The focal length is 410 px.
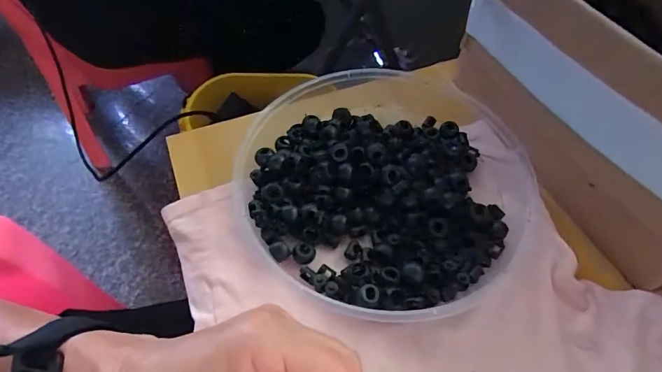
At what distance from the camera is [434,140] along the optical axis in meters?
0.38

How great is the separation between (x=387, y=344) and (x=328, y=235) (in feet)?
0.31

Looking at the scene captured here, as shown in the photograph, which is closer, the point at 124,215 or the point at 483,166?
the point at 483,166

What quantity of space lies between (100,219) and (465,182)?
2.779 feet

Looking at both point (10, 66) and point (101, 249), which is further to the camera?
point (10, 66)

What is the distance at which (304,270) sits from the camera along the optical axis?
12.34 inches

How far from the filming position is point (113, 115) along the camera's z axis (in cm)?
114.7

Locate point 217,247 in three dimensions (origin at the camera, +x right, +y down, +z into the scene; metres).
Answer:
(-0.090, 0.049, 0.329)

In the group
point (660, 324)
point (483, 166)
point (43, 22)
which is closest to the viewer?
point (660, 324)

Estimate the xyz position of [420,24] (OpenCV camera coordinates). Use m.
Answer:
(0.249, -0.450, 1.150)

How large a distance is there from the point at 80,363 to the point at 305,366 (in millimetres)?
126

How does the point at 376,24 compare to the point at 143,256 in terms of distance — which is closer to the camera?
the point at 143,256

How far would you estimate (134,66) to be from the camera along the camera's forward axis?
2.395 ft

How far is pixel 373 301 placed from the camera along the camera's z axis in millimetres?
284

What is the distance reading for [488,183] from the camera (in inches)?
14.59

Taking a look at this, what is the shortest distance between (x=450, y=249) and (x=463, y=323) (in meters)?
0.05

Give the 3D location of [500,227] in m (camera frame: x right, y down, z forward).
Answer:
(0.134, 0.033, 0.326)

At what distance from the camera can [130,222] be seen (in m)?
0.92

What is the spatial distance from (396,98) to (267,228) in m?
0.19

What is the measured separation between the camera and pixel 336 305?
0.898 ft

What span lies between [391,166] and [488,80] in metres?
0.15

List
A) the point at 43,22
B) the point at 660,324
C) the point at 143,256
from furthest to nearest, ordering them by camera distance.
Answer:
the point at 143,256 > the point at 43,22 > the point at 660,324

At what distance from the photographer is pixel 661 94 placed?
0.26m
